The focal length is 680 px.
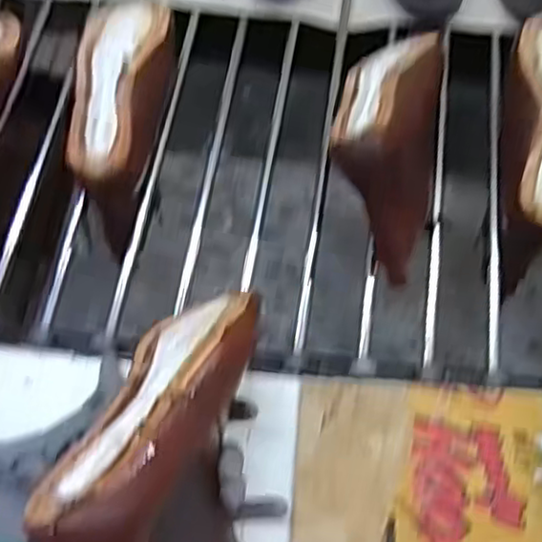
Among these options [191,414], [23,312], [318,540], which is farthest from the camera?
[23,312]

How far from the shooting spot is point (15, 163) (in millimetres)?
735

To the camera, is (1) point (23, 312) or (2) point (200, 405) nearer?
(2) point (200, 405)

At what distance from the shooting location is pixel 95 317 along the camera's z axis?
64.2 cm

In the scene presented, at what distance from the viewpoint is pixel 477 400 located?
543mm

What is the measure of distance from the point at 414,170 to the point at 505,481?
0.954 feet

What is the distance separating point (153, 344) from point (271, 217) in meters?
0.485

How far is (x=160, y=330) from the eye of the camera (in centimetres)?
47.8

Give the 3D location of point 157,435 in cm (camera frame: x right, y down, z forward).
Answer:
(-6.1, 9.1, 36.4)

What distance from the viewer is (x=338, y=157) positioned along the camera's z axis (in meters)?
0.626

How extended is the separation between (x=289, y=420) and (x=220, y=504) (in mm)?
137

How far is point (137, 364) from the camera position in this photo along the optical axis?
0.436 m

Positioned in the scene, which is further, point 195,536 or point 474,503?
point 474,503

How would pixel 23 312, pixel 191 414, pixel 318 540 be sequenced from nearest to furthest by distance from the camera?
pixel 191 414 < pixel 318 540 < pixel 23 312

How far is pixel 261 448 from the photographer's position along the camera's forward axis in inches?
20.77

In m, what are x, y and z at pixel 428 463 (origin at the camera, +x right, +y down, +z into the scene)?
(0.123, 0.151, 0.513)

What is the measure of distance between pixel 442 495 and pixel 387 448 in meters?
0.054

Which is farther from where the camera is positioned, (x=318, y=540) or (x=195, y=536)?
(x=318, y=540)

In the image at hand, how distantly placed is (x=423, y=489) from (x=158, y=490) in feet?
0.766

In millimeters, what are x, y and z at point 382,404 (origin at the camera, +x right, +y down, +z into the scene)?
(90, 109, 539)

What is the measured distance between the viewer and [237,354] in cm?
43.4

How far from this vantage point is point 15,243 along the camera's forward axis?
0.689 meters

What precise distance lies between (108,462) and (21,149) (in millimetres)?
484
